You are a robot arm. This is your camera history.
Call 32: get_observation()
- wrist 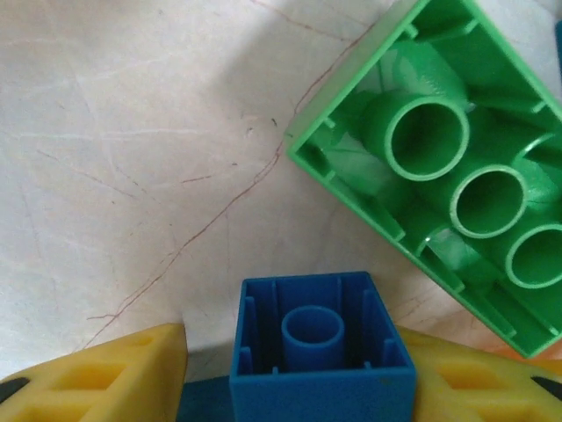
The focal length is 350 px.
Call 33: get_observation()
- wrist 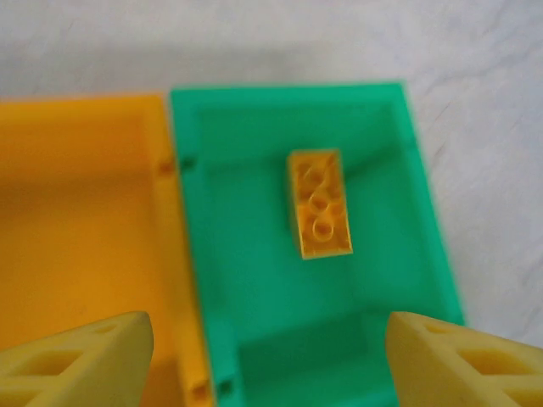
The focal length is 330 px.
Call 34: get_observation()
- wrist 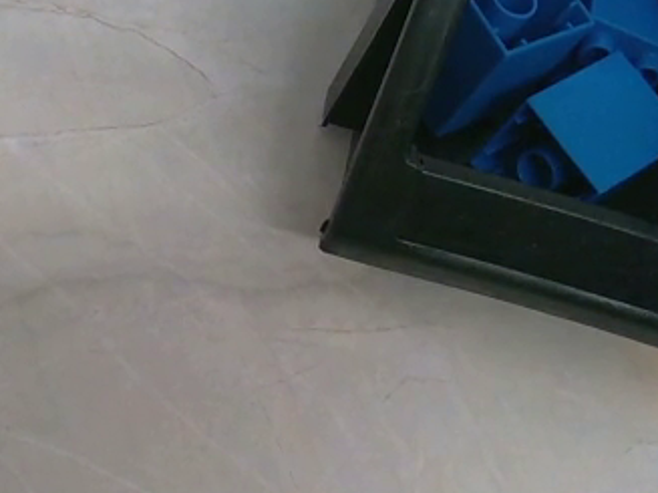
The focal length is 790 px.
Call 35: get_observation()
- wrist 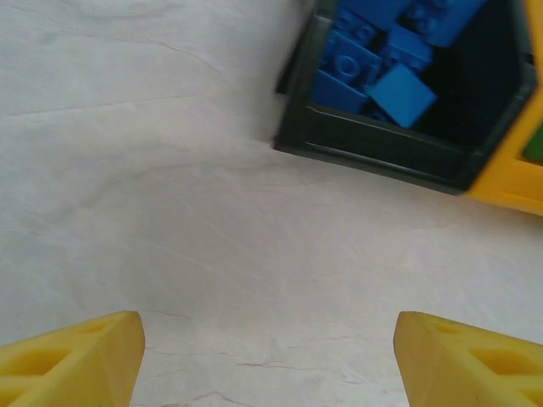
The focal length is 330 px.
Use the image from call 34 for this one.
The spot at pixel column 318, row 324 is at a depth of 21 cm.
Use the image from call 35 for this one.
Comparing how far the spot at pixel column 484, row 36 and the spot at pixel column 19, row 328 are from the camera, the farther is the spot at pixel column 484, row 36.
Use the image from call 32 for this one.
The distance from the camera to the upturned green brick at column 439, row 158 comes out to 6 cm.
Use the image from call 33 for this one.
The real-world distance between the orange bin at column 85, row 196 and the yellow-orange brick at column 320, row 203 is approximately 14 cm.
